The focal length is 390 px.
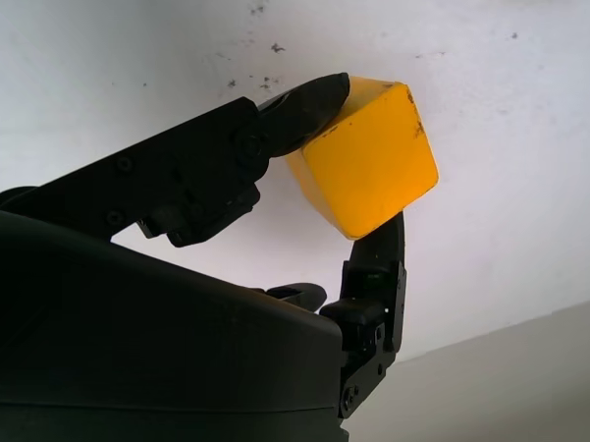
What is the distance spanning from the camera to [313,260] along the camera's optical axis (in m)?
0.351

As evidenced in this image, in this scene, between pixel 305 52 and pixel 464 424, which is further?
pixel 464 424

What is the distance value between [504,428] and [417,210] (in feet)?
1.784

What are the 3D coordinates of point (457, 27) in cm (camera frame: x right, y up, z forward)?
(9.2, 10.8, 21.4)

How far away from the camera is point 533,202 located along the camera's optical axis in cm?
35.6

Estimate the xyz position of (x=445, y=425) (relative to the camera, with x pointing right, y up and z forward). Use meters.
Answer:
(0.253, -0.345, 0.631)

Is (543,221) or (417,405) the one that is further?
(417,405)

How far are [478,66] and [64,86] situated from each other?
233 millimetres

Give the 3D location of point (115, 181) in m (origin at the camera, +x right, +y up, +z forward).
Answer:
(-0.034, 0.007, 0.074)

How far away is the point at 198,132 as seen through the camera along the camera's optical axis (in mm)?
83

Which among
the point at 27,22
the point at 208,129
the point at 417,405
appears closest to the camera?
the point at 208,129

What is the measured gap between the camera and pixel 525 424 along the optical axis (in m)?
0.643

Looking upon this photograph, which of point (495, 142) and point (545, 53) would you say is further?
point (495, 142)

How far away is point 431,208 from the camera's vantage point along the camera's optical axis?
33.0 centimetres

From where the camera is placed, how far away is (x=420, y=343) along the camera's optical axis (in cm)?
56.3

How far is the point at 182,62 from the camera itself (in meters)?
0.198

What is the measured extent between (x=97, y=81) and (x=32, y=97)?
3.3 centimetres

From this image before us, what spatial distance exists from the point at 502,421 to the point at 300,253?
0.556 metres

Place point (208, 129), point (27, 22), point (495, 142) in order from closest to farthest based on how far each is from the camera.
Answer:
1. point (208, 129)
2. point (27, 22)
3. point (495, 142)

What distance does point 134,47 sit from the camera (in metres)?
0.189

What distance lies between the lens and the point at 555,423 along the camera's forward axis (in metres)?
0.651

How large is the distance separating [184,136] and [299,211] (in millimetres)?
220

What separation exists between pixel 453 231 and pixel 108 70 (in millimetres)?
308
